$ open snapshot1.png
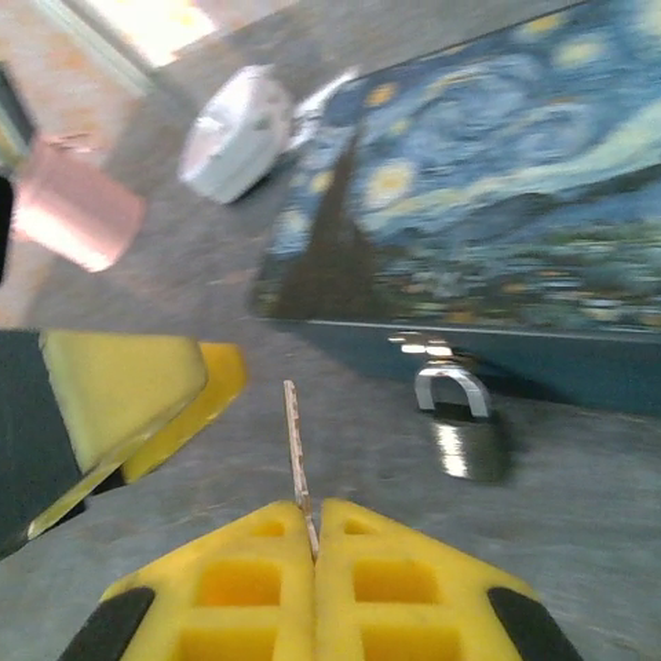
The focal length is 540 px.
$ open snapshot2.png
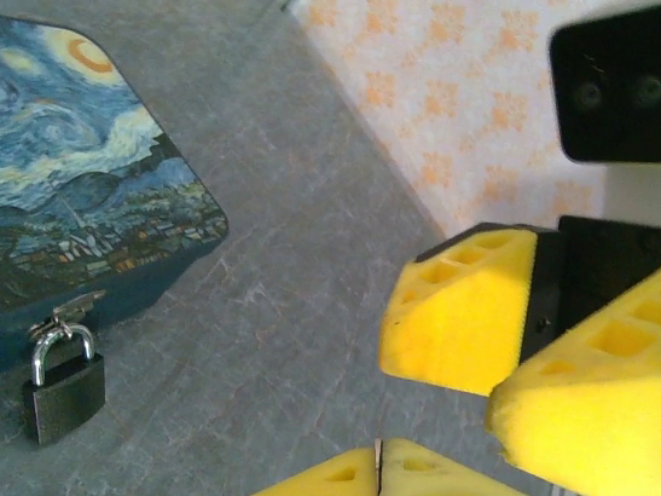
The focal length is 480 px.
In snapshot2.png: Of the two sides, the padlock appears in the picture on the left.
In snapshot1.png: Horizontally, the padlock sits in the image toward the right.
